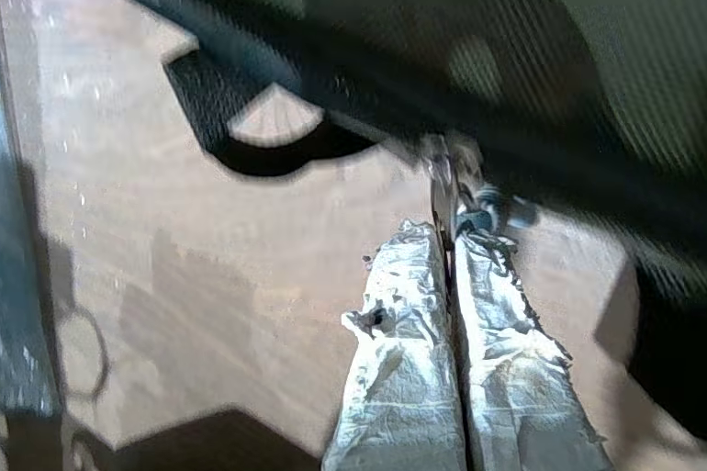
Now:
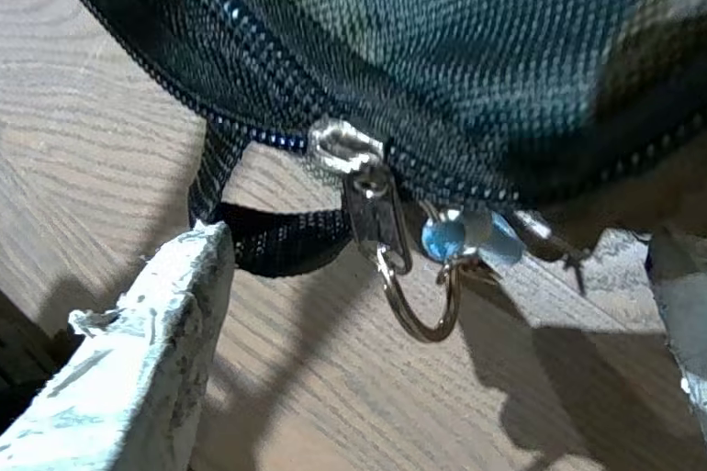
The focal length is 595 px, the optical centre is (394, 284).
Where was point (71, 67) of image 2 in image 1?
[310, 220]
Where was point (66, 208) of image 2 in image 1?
[333, 349]
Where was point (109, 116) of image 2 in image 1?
[360, 256]
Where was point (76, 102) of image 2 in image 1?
[323, 250]
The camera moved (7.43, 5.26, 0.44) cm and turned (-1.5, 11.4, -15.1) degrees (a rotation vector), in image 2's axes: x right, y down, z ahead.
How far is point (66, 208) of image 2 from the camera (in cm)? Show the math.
Match in image 1: (333, 349)
Lens distortion: small
Corrected for the turn = (333, 349) rotated by (1.5, -11.4, 15.1) degrees = (197, 301)
Parallax in x = 197 − 66 = 131 px
Pixels from centre = 197 − 394 = -197 px
Depth = (focal length × move right − pixels from centre × move ahead) / parallax = (595 × 7.43 − (-197) × 0.44) / 131 = (4420.85 − (-86.68)) / 131 = 4507.53 / 131 = 34.4 cm
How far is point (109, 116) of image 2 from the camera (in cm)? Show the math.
Match in image 1: (360, 256)
Lens distortion: small
Corrected for the turn = (360, 256) rotated by (1.5, -11.4, 15.1) degrees = (250, 215)
Parallax in x = 250 − 109 = 141 px
Pixels from centre = 250 − 394 = -144 px
Depth = (focal length × move right − pixels from centre × move ahead) / parallax = (595 × 7.43 − (-144) × 0.44) / 141 = (4420.85 − (-63.36)) / 141 = 4484.21 / 141 = 31.8 cm
